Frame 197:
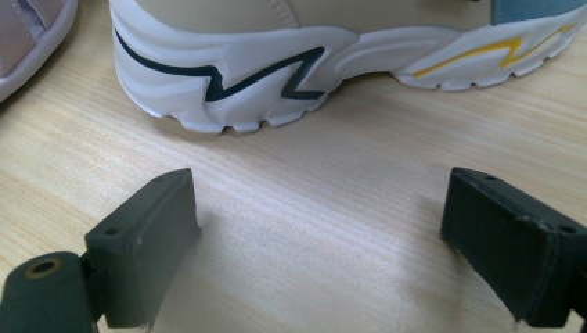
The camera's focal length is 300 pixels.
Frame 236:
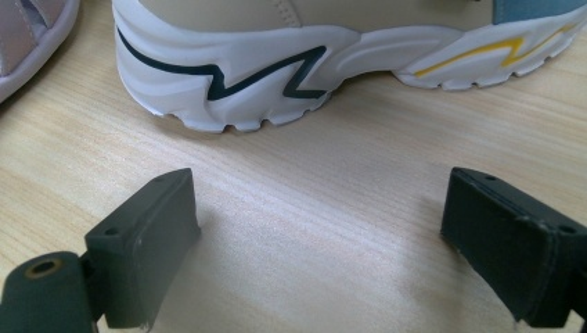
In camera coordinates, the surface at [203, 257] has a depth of ninety-seven millimetres.
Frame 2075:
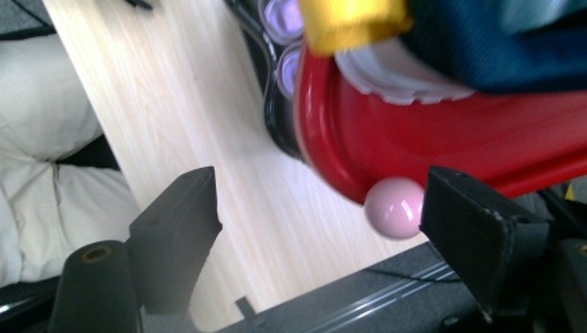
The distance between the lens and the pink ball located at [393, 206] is one hundred forty-three millimetres.
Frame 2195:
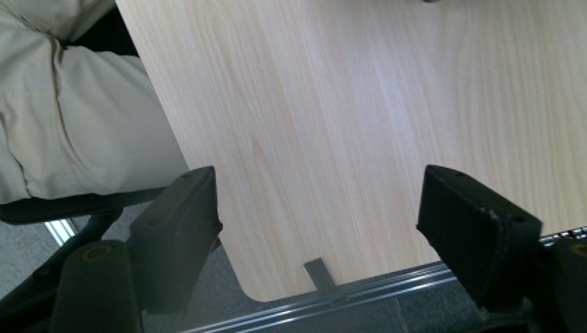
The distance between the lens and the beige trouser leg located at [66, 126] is three hundred fifty-three millimetres.
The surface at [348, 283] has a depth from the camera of three hundred twenty-six millimetres.
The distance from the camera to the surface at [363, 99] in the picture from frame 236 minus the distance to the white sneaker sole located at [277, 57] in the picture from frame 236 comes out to twenty-eight millimetres.
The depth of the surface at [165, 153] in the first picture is one hundred fifteen millimetres.
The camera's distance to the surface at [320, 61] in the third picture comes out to one hundred fifty-nine millimetres.
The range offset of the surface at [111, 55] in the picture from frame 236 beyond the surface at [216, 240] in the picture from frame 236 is forty-one millimetres.
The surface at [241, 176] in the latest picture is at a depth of two hundred ninety millimetres.
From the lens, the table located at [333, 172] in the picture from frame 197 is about one hundred eleven millimetres away.
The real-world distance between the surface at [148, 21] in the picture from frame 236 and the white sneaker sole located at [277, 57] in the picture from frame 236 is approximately forty millimetres.
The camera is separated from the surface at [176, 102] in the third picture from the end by one hundred six millimetres.
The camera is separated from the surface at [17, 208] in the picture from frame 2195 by four hundred sixty-nine millimetres.
